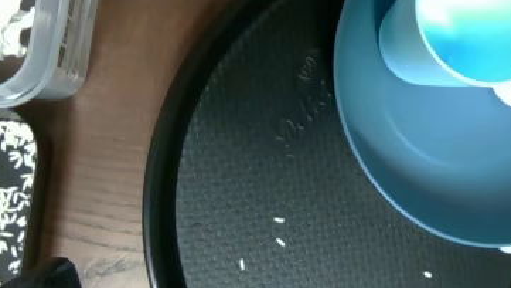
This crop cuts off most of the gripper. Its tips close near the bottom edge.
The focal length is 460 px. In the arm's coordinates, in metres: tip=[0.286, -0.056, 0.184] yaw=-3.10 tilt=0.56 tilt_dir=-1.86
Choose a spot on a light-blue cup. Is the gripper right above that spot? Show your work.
Light-blue cup: pixel (469, 29)
Where the gripper would land: (233, 192)
Offset right in the picture ~ 0.131 m
Offset up in the picture ~ 0.098 m
Picture right, in the arm's axes = (cos(yaw), sin(yaw)) = (cos(-3.10), sin(-3.10)) = (-0.999, -0.042)
Picture up, in the arm's axes = (-sin(yaw), cos(yaw)) = (0.042, -0.999)
Move = offset right * picture right + offset up * picture up = 0.131 * (-0.999, -0.042) + 0.098 * (0.042, -0.999) = (-0.127, -0.103) m
Target = tip + move = (0.286, -0.056) + (-0.127, -0.103) = (0.159, -0.159) m
Distance to move = sqrt((-0.127)**2 + (-0.103)**2) = 0.164 m
Lined up (within 0.02 m)? 0.164 >= 0.02, so no
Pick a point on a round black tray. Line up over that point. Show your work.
Round black tray: pixel (252, 163)
Where the gripper would land: (233, 192)
Offset right in the picture ~ 0.012 m
Offset up in the picture ~ 0.018 m
Picture right, in the arm's axes = (cos(yaw), sin(yaw)) = (cos(-3.10), sin(-3.10)) = (-0.999, -0.042)
Picture up, in the arm's axes = (-sin(yaw), cos(yaw)) = (0.042, -0.999)
Move = offset right * picture right + offset up * picture up = 0.012 * (-0.999, -0.042) + 0.018 * (0.042, -0.999) = (-0.011, -0.018) m
Target = tip + move = (0.286, -0.056) + (-0.011, -0.018) = (0.275, -0.074) m
Distance to move = sqrt((-0.011)**2 + (-0.018)**2) = 0.021 m
Lined up before moving (within 0.02 m)? 0.021 >= 0.02, so no
